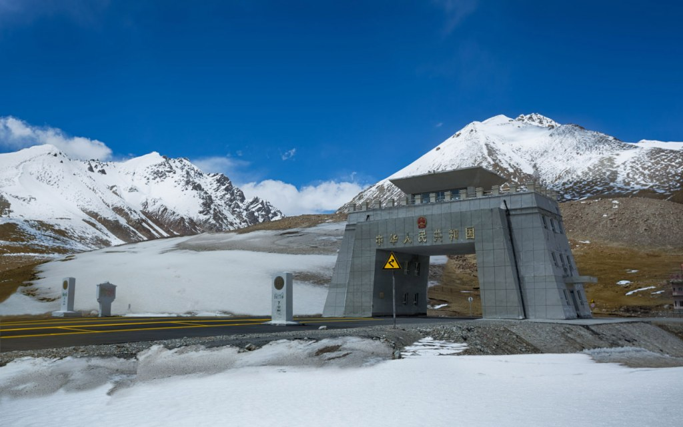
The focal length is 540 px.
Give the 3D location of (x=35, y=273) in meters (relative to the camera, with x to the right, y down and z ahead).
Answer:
(-33.36, 6.59, 58.44)

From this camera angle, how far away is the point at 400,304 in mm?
38188

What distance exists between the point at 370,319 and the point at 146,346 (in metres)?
17.2

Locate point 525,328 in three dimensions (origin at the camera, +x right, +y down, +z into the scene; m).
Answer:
(7.39, 4.61, 21.45)

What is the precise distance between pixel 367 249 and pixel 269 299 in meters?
16.2

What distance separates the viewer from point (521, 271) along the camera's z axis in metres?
30.9

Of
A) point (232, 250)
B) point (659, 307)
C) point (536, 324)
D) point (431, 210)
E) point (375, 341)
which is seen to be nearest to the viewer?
point (375, 341)

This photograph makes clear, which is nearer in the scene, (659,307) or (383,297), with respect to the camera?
(383,297)

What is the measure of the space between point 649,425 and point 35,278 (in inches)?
2365

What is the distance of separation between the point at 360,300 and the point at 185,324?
13083 mm

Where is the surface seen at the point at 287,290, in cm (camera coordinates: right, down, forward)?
(-257, 368, 2561)

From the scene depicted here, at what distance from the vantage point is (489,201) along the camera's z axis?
32.4m

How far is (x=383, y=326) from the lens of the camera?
22.4 metres

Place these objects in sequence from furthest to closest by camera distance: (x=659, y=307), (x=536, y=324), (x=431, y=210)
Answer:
1. (x=659, y=307)
2. (x=431, y=210)
3. (x=536, y=324)

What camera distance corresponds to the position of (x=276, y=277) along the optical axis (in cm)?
2645

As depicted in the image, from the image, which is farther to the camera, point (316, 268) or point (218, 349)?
point (316, 268)

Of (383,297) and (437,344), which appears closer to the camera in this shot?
(437,344)

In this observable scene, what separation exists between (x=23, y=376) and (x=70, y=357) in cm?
140

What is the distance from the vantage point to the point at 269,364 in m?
14.0

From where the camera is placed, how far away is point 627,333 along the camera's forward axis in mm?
24438

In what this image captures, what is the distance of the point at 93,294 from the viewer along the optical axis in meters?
48.1

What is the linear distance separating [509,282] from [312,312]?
20.4 meters

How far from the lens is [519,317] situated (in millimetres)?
29812
